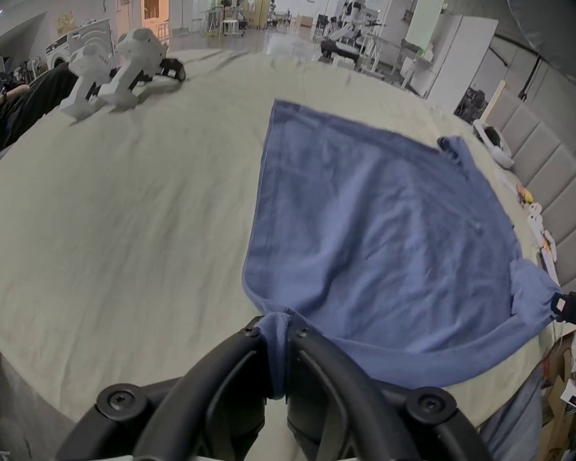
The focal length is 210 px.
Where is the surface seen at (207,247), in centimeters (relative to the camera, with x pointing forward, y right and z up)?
(19.1, -7.6, -1.6)

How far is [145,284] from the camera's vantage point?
159mm

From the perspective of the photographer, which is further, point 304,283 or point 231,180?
point 231,180

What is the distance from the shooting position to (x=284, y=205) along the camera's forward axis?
23.4 cm

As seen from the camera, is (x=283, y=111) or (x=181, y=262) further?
(x=283, y=111)

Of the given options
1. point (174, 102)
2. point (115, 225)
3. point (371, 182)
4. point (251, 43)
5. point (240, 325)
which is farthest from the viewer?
point (251, 43)

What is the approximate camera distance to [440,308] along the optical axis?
0.647 ft

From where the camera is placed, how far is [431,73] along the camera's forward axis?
2295 millimetres

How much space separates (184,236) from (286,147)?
0.190 metres

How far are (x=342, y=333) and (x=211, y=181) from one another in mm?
215

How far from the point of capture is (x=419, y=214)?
0.275 meters

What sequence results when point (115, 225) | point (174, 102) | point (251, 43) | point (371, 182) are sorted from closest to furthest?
point (115, 225), point (371, 182), point (174, 102), point (251, 43)

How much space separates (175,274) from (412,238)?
0.907ft

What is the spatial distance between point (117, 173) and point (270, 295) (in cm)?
25.9

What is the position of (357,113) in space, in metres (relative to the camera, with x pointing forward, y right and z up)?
(0.424, 0.164, 0.269)

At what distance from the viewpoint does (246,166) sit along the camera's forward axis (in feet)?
0.843

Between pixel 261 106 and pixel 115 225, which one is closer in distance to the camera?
pixel 115 225

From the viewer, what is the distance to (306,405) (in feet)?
0.225

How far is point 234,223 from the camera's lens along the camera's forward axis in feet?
0.689

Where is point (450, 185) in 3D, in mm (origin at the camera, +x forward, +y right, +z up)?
(352, 340, 92)

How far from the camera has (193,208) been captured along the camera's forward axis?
0.210 m

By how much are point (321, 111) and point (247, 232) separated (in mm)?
325

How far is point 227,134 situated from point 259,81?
0.916 feet
